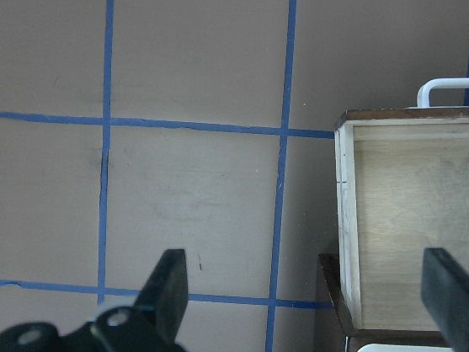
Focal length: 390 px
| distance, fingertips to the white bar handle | 30.8 cm |
